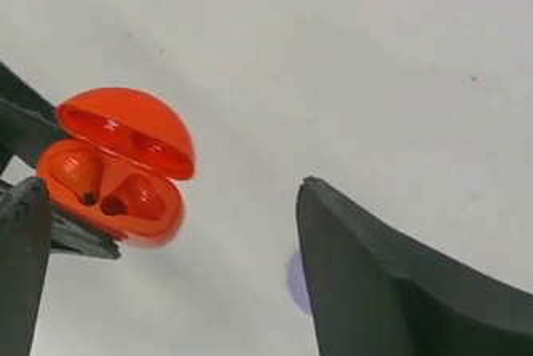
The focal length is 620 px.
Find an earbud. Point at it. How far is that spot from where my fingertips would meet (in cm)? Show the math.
Where the fingertips would meet: pixel (175, 191), depth ≈ 14.9 cm
Earbud: pixel (77, 168), depth ≈ 19.0 cm
Ahead = object depth - fingertip depth = 19.0 - 14.9 = 4.1 cm
Right of the fingertips ≈ -3.0 cm
Down from the fingertips ≈ -0.2 cm
Straight-line distance = √(ahead² + right² + down²) = √(4.1² + (-3.0)² + (-0.2)²) = 5.1 cm
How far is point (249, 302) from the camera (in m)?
0.40
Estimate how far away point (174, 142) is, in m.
0.18
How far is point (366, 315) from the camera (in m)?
0.10
